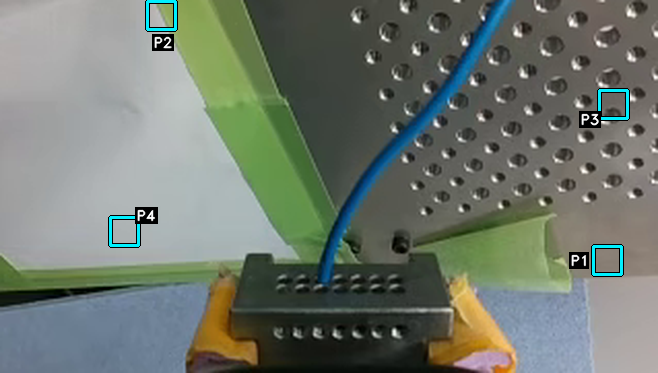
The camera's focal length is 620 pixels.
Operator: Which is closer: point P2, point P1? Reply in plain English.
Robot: Should be point P2.
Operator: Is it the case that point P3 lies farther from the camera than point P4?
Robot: no
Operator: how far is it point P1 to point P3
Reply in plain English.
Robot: 11.3 centimetres
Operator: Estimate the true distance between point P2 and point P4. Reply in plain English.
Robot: Around 18.8 centimetres, point to point.
